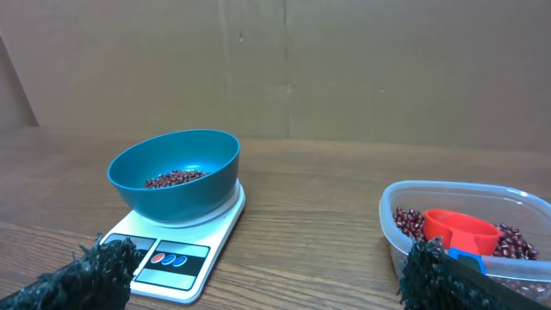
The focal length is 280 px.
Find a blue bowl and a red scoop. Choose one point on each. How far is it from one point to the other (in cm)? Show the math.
Blue bowl: pixel (201, 150), depth ≈ 44.5 cm
Red scoop: pixel (469, 235), depth ≈ 24.4 cm
Difference across the image ≈ 29.8 cm
Depth difference = 44.5 - 24.4 = 20.1 cm
Distance = sqrt(difference across the image^2 + depth difference^2) = sqrt(29.8^2 + 20.1^2) = 35.9 cm
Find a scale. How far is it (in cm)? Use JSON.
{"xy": [181, 246], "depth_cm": 32.8}
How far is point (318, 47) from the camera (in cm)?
55.8
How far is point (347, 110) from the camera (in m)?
0.594
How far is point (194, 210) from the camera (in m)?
0.326
